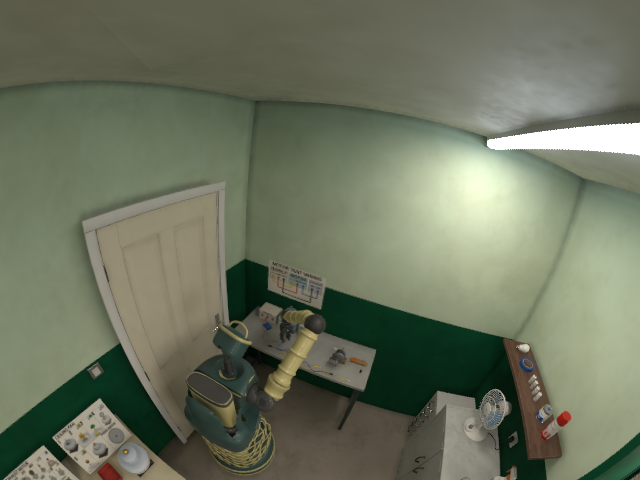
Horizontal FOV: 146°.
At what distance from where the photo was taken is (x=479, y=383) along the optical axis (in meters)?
1.677

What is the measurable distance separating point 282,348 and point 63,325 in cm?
152.4

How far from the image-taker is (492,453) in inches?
36.47

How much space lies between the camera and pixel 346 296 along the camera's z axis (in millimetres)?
1866

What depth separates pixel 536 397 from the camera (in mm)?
789

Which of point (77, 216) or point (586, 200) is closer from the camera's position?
point (77, 216)

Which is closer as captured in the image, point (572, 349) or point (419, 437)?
point (572, 349)

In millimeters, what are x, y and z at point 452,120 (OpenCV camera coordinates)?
(673, -607, 1054)

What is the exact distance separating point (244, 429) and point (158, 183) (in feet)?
4.561

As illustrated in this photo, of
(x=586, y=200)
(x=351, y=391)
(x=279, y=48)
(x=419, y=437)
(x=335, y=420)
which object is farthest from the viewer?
(x=351, y=391)

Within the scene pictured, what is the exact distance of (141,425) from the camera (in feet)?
3.720

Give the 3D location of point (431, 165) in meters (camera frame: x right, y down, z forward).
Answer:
(0.665, -0.444, 1.354)

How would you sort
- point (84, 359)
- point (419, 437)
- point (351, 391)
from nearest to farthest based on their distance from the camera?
point (84, 359) → point (419, 437) → point (351, 391)

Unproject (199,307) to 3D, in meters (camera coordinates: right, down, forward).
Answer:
(-0.811, 0.454, 1.517)

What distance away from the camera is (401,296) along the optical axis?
170.0 centimetres

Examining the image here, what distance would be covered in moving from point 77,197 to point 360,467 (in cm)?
269.7

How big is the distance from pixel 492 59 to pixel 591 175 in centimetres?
125.3

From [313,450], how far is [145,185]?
238.2 cm

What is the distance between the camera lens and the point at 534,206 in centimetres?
116.1

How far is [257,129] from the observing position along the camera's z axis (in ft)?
5.516

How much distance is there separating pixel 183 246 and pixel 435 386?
2305mm

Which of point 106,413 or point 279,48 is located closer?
point 279,48

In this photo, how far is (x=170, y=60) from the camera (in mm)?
549
